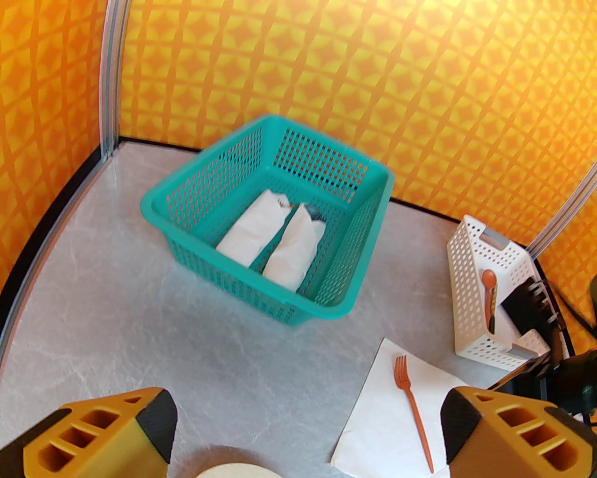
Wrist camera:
pixel (x=199, y=150) depth from viewpoint (m): 0.602
larger camera distance pixel (x=52, y=145) or pixel (x=491, y=66): pixel (x=491, y=66)
lens-to-pixel (x=102, y=228) distance (m): 0.394
depth of pixel (x=308, y=232) (m): 0.456
